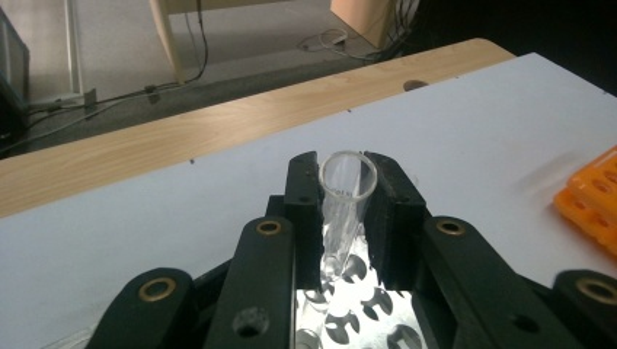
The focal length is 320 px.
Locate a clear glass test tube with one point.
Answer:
(342, 218)

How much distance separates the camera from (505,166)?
36.1cm

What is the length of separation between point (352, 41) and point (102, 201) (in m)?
1.913

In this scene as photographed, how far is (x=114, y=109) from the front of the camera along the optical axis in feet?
4.599

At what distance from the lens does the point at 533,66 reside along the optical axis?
1.695ft

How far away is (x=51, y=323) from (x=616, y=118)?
2.209 feet

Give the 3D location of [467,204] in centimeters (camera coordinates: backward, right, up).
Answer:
(-32.2, 16.3, -3.0)

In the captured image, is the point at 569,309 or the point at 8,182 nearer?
the point at 569,309

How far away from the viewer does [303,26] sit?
2.036 meters

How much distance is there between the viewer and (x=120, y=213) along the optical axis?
0.934ft

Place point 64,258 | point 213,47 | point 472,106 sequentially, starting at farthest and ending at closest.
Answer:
point 213,47 > point 472,106 > point 64,258

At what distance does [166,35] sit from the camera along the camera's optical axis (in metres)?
1.378

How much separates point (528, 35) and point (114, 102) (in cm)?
169.1

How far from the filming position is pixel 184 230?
0.278 metres

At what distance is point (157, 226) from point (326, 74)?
1540 millimetres

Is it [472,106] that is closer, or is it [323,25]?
[472,106]

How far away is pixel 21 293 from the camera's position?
0.771 feet

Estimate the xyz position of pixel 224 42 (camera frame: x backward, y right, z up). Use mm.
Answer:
(-1834, -487, 769)
